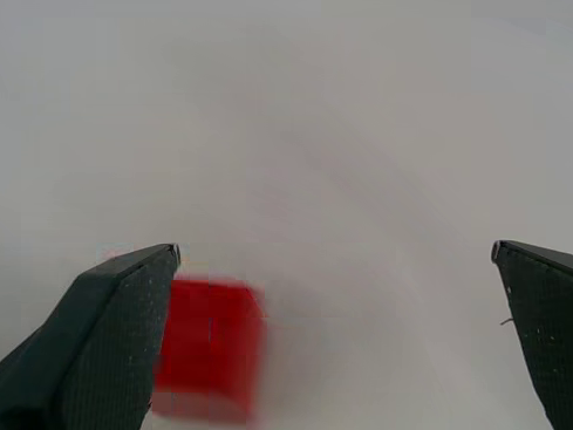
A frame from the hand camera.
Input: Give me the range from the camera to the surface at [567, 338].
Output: The camera is 7.3cm from the surface at [567, 338].
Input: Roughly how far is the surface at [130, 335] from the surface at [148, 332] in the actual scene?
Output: I'd say 0.9cm.
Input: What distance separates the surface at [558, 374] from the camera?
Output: It's roughly 7.5cm from the lens.
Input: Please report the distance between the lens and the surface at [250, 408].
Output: The surface at [250, 408] sits about 13.2cm away.
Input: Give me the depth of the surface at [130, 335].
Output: Around 7.9cm.
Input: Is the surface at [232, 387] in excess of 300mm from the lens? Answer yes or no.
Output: No
